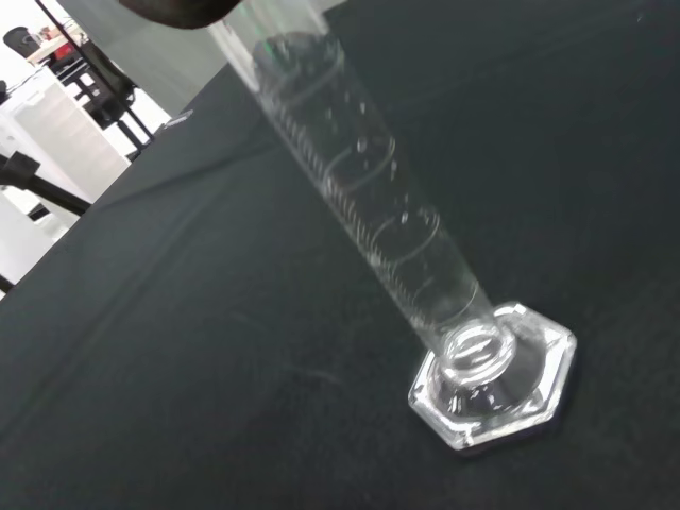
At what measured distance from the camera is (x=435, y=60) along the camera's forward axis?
52.0 cm

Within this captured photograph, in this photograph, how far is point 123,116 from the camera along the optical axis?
370.1 centimetres

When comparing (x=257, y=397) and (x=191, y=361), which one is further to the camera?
(x=191, y=361)

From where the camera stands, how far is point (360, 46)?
657 mm

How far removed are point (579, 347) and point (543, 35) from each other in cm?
28.4

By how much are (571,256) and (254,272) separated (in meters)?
0.208

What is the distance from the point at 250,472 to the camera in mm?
277

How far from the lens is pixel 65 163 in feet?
8.377

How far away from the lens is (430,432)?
240 mm

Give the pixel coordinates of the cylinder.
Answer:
(393, 244)

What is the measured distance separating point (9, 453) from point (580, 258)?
0.356 metres

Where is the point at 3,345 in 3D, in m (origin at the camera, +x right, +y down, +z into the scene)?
(-0.289, 0.077, 0.558)

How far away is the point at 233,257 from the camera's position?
445 mm

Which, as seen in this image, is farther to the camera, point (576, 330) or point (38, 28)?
point (38, 28)

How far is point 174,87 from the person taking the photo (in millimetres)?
2370

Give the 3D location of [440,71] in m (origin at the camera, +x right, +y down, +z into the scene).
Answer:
(0.074, -0.140, 0.495)

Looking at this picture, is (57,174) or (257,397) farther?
(57,174)

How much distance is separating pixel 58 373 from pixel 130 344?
0.068 m
